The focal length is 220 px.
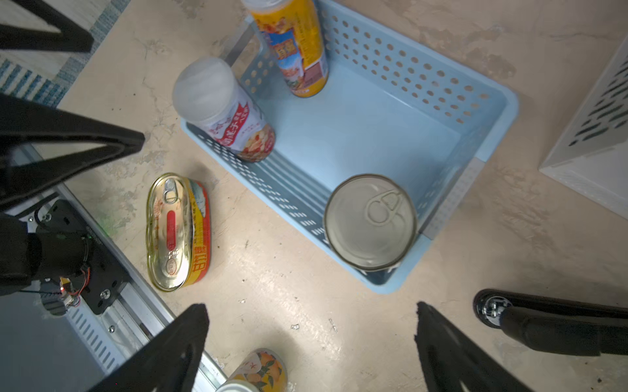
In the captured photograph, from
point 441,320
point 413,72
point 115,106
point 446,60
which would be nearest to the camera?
point 441,320

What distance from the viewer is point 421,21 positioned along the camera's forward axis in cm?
31.3

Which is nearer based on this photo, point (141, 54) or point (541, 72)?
point (541, 72)

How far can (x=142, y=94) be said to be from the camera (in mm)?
396

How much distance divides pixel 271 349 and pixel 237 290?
85 mm

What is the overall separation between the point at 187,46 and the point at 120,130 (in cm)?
33.9

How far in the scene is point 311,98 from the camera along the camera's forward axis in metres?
0.33

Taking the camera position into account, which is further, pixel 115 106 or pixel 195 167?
pixel 115 106

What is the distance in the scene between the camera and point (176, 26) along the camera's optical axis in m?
0.41

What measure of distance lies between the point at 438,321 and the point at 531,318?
195mm

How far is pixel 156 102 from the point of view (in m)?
0.39

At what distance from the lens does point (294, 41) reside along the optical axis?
0.24m

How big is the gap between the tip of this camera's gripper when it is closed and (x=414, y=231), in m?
0.12

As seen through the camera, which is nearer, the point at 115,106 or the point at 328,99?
the point at 328,99

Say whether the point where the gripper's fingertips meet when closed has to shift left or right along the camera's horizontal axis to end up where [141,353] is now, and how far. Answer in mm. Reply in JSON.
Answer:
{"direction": "left", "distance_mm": 53}

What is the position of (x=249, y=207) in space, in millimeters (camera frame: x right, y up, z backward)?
(-90, -18, -325)

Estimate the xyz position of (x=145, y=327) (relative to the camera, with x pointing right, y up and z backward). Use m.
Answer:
(-0.249, -0.187, -0.331)

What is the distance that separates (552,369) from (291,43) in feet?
1.40

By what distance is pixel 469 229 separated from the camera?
265mm

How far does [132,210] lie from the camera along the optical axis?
364mm

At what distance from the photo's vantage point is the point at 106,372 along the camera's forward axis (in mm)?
327

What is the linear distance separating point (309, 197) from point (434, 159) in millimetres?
169

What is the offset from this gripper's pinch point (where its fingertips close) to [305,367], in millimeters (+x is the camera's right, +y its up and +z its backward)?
(-7, -156, -185)

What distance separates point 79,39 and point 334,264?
312 millimetres

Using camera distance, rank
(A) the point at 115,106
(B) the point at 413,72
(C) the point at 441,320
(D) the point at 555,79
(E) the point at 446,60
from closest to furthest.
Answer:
(C) the point at 441,320, (E) the point at 446,60, (B) the point at 413,72, (D) the point at 555,79, (A) the point at 115,106

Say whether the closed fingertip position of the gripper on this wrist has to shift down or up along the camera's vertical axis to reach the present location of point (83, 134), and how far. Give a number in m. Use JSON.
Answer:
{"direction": "up", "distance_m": 0.082}

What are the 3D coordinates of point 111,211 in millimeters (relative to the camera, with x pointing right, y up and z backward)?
(-338, -28, -373)
